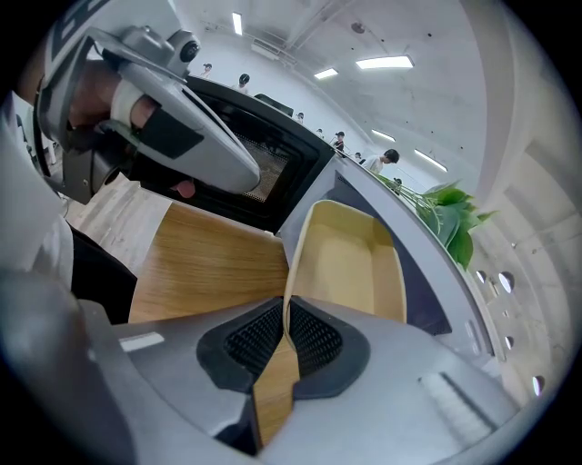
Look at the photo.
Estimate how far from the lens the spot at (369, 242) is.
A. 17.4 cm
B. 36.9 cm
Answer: A
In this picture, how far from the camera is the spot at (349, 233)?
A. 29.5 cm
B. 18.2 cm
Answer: B
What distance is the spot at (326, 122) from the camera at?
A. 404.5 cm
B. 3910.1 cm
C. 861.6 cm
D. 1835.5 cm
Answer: A
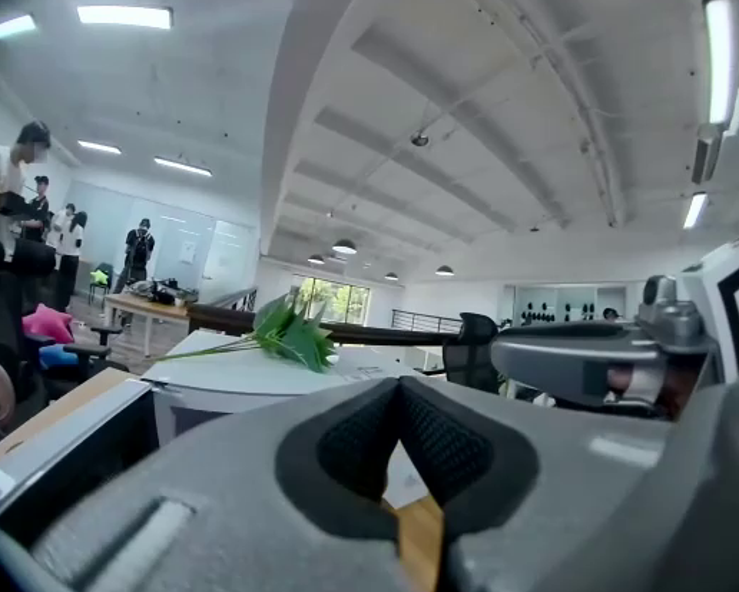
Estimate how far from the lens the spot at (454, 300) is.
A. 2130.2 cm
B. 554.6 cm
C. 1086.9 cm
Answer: B
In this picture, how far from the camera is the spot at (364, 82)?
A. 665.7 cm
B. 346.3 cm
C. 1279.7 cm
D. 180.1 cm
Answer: D
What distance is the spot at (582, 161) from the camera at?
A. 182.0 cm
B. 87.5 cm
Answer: A
